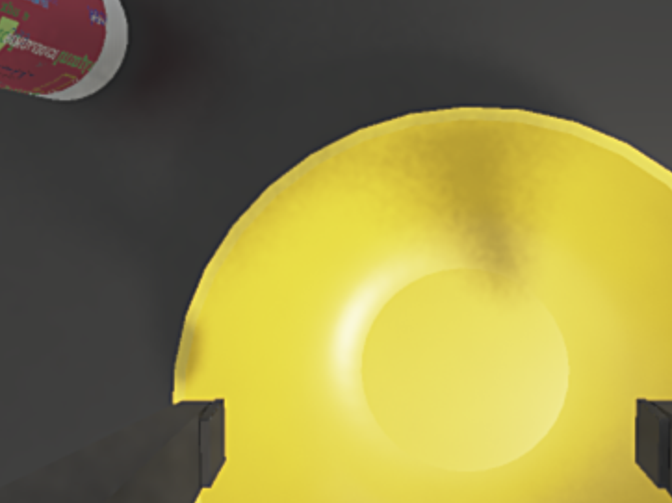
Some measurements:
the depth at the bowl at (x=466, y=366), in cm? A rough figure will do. 23 cm.
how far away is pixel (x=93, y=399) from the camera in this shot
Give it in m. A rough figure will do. 0.25 m.
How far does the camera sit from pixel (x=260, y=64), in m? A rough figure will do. 0.23 m.
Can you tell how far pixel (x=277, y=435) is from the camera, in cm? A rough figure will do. 22 cm.
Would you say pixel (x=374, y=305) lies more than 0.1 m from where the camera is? Yes.
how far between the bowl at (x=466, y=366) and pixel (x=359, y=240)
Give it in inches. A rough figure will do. 2 in.
